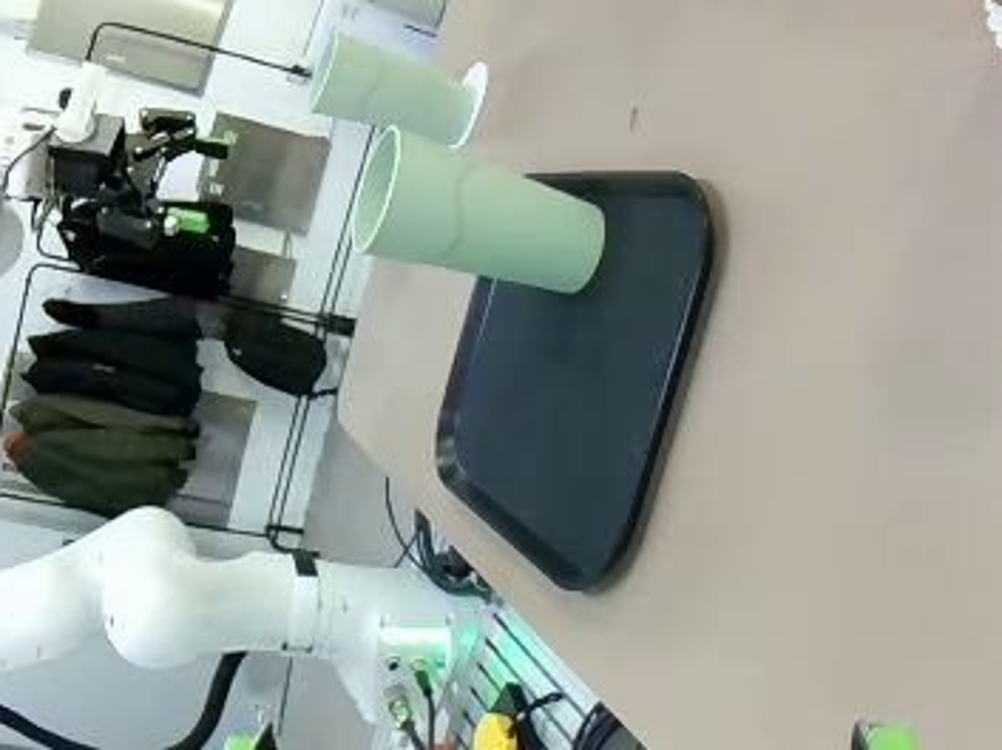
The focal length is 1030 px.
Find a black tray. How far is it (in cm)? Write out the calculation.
Position in the image: (566, 382)
Edges: (516, 547), (625, 173)
Size in pixels = sqrt((625 - 516)^2 + (547 - 173)^2) = 390 px
Physical size: about 26.5 cm
Depth = focal length * physical size / size in pixels = 1030 * 26.5 / 390 = 70.0 cm
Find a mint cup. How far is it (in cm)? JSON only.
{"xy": [438, 205], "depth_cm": 63.0}
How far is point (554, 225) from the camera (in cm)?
67.4
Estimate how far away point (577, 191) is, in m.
0.741
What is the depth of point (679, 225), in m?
0.606
